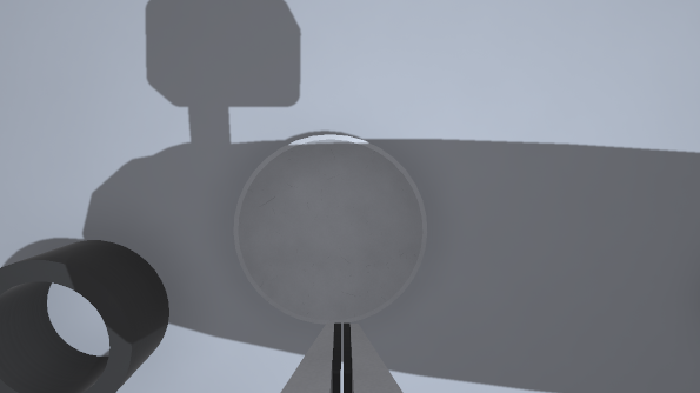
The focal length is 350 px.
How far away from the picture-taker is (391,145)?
9.77 inches

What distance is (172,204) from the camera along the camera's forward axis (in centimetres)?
24.7

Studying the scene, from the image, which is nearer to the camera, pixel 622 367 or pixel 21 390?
pixel 21 390

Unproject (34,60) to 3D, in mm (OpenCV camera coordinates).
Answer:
(-213, -92, 233)

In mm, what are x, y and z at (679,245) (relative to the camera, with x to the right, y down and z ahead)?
(242, 36, 265)

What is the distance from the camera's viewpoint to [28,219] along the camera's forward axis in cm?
24.5

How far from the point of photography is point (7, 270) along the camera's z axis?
20.1 centimetres

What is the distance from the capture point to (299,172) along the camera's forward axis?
0.786ft

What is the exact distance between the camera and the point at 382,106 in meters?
0.24

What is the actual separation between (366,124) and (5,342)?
274 millimetres

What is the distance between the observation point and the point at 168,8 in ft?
0.76

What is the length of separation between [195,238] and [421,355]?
19.0 cm

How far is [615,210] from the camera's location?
0.852ft

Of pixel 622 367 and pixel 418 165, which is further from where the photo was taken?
pixel 622 367

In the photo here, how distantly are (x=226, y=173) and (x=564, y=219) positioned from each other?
0.804 feet

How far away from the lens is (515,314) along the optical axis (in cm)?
26.7

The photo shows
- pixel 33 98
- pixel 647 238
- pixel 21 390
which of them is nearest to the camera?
pixel 21 390

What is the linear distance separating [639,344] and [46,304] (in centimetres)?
44.4

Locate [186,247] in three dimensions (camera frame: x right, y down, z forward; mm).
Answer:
(-118, 37, 252)

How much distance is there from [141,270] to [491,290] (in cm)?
25.1

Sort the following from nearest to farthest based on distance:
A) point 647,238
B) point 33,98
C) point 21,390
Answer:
point 21,390
point 33,98
point 647,238

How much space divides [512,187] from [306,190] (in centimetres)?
14.7
